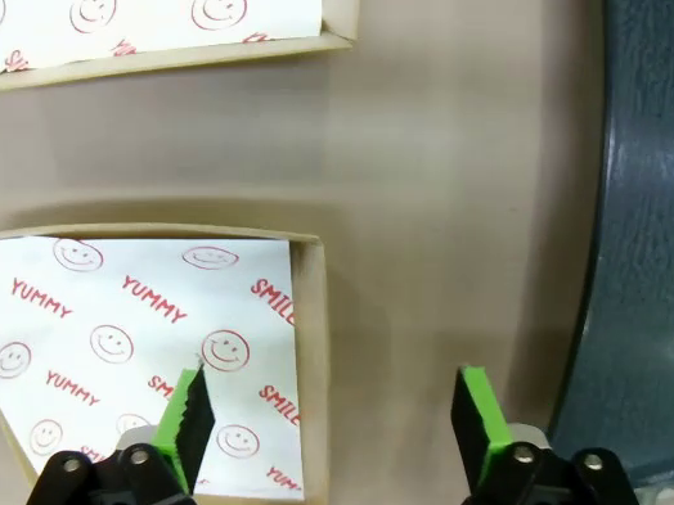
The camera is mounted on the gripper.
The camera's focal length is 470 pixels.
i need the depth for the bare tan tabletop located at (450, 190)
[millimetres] 148 millimetres
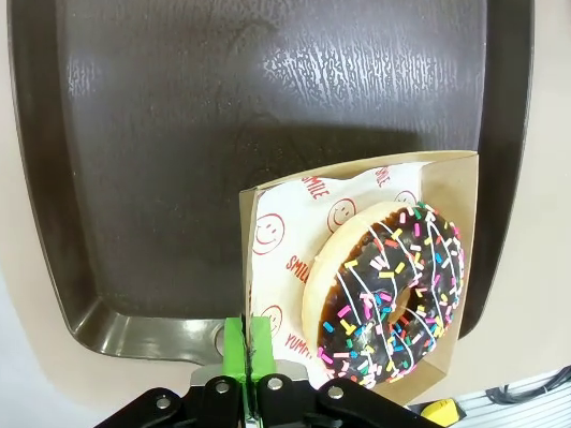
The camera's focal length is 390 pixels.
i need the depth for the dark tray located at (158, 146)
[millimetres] 209 millimetres
